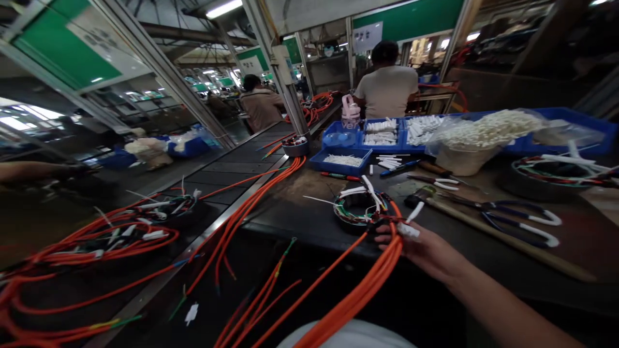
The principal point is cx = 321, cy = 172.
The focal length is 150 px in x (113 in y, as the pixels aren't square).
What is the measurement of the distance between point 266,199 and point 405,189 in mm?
429

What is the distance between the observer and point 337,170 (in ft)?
1.698

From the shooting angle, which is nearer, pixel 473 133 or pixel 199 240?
pixel 473 133

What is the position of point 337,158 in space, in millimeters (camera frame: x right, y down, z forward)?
(64, -74, 609)

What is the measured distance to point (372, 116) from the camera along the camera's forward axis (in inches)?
54.33

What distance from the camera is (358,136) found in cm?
60.7

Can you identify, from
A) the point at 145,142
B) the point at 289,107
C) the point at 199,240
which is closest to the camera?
the point at 199,240

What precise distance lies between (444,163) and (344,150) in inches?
12.92

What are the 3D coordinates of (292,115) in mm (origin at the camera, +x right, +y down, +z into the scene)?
(-127, -337, 668)

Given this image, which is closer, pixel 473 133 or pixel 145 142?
pixel 473 133

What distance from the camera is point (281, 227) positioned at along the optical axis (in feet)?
1.447

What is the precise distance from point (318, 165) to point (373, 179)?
0.661 ft

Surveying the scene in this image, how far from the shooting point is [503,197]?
1.194ft

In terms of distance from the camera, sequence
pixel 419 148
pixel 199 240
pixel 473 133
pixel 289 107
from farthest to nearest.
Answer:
1. pixel 289 107
2. pixel 419 148
3. pixel 199 240
4. pixel 473 133

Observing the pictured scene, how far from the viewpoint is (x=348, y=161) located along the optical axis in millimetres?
583

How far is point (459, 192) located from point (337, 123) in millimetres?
619

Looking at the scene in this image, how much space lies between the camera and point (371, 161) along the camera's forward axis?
58.0 cm

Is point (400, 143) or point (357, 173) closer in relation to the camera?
point (357, 173)

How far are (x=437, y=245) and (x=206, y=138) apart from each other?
1.250 m

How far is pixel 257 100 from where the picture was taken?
1.475 m

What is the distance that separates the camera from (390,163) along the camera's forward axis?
549mm

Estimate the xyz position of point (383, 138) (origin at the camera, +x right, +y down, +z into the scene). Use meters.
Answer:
(0.266, -0.198, 0.649)

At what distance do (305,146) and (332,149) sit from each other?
0.137 meters
